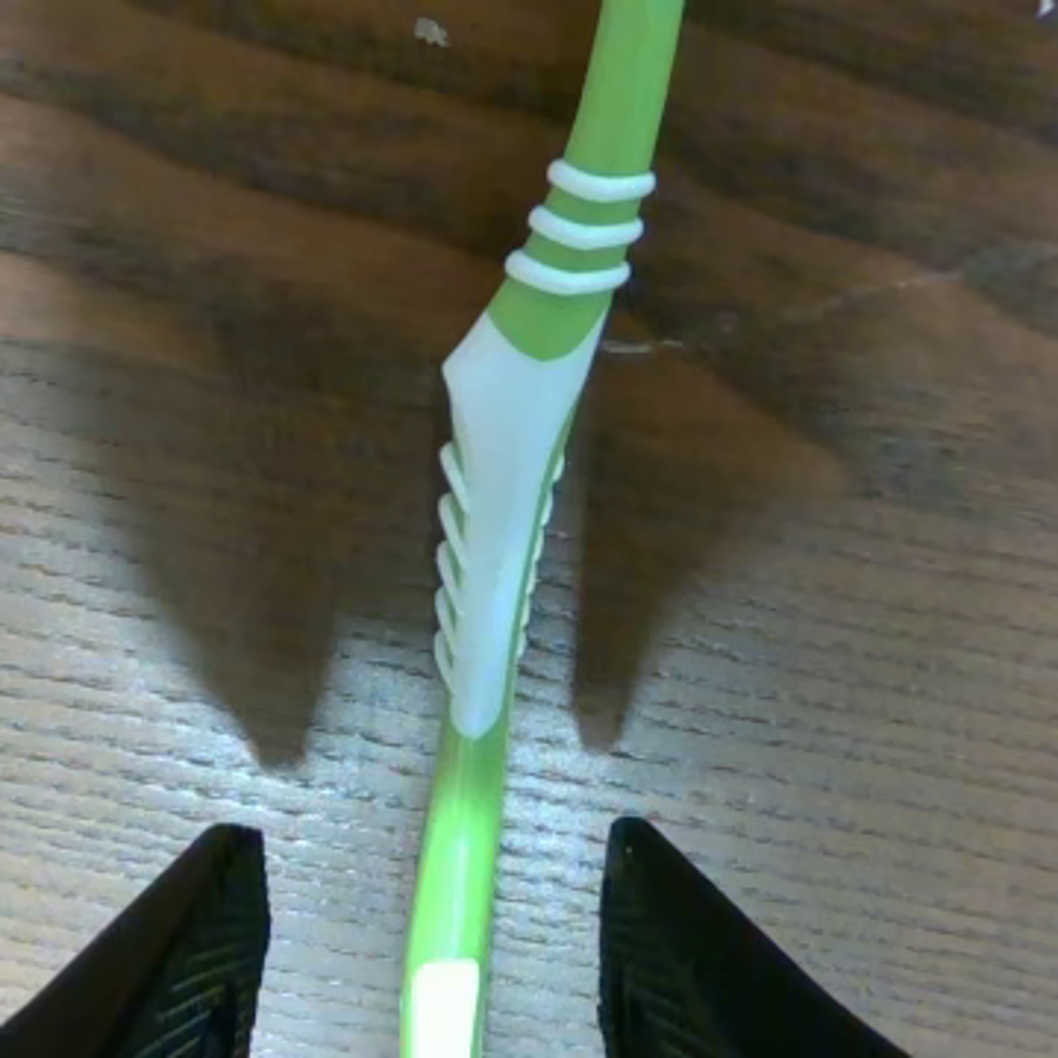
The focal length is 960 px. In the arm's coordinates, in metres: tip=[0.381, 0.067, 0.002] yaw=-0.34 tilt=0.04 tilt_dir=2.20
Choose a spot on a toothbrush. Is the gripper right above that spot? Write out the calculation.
Toothbrush: at (521, 357)
Where the gripper would land: (402, 781)
Offset right in the image ≈ 0.010 m
Offset up in the image ≈ 0.051 m
Image right, in the arm's axes = (cos(yaw), sin(yaw)) = (cos(-0.34), sin(-0.34)) = (0.943, -0.333)
Image up, in the arm's axes = (-sin(yaw), cos(yaw)) = (0.333, 0.943)
Move = offset right * image right + offset up * image up = 0.010 * (0.943, -0.333) + 0.051 * (0.333, 0.943) = (0.026, 0.045) m
Target = tip + move = (0.381, 0.067) + (0.026, 0.045) = (0.407, 0.112) m
Length of the move = sqrt(0.026^2 + 0.045^2) = 0.052 m
Lined up (within 0.02 m)? 0.052 >= 0.02, so no
